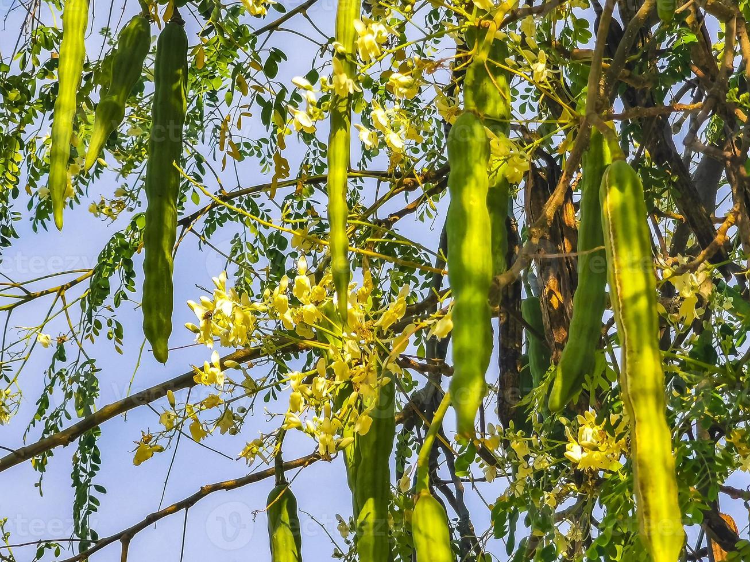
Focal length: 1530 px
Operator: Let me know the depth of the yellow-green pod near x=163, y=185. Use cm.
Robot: around 130.7 centimeters
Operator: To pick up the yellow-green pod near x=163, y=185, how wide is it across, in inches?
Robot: around 1.2 inches
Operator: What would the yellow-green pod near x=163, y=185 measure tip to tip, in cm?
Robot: around 29.0 centimeters
